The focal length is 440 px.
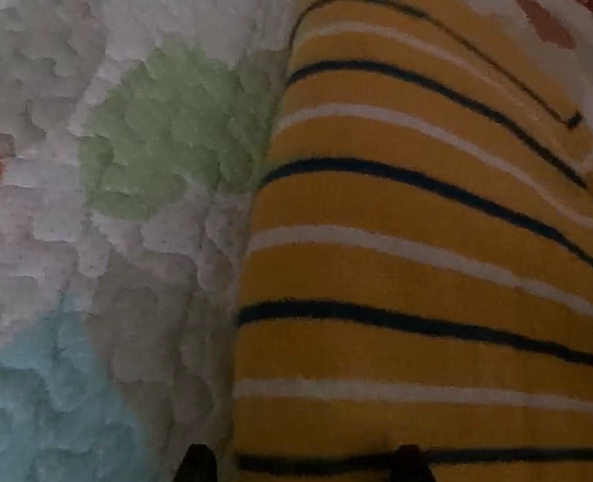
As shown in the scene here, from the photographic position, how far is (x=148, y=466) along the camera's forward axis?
12.5 centimetres

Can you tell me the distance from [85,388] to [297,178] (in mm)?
97

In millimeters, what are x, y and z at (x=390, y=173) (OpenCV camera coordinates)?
(28, -21, 127)

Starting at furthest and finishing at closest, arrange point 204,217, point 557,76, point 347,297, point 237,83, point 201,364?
1. point 557,76
2. point 237,83
3. point 204,217
4. point 201,364
5. point 347,297

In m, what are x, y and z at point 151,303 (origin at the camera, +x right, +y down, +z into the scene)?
(-0.051, 0.020, 0.146)

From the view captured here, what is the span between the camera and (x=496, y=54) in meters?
0.18

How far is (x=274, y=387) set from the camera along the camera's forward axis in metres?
0.11

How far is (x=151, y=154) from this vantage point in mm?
168

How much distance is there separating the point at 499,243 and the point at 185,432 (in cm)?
12.4

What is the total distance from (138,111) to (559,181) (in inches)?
7.00

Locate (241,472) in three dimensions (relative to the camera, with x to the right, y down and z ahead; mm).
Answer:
(-15, 61, 104)

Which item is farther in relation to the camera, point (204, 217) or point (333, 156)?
point (204, 217)

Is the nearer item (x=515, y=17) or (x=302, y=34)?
(x=302, y=34)

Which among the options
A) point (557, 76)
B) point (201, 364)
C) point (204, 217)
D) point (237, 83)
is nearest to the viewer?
point (201, 364)

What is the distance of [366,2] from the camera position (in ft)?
0.50

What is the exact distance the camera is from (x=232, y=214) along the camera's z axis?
16.9 cm

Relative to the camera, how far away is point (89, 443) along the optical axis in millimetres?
122

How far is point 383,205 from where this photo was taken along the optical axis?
0.12 meters

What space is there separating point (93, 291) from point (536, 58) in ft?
1.23

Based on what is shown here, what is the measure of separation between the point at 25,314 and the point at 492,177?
0.17 m

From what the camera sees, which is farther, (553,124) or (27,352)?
(553,124)

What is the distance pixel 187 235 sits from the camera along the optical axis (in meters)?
0.16

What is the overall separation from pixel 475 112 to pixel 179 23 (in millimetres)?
150
